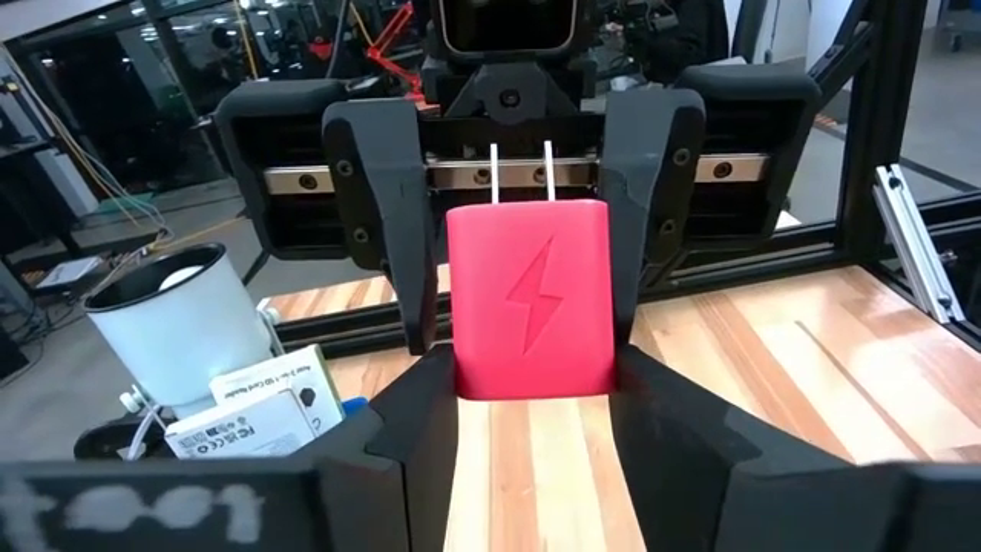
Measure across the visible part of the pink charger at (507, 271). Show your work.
Real size ≈ 3.1 cm
Edges: (452, 274), (609, 266)
Size in pixels = √((609 - 452)² + (274 - 266)²) = 157 px
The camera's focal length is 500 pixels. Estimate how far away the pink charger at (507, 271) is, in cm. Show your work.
Depth = focal length · real size / size in pixels = 500 · 3.1 / 157 = 9.9 cm
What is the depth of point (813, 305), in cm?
48.6
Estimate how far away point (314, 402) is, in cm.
38.7
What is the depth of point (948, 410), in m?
0.36
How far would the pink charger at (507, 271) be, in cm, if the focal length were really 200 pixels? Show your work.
Depth = focal length · real size / size in pixels = 200 · 3.1 / 157 = 3.9 cm
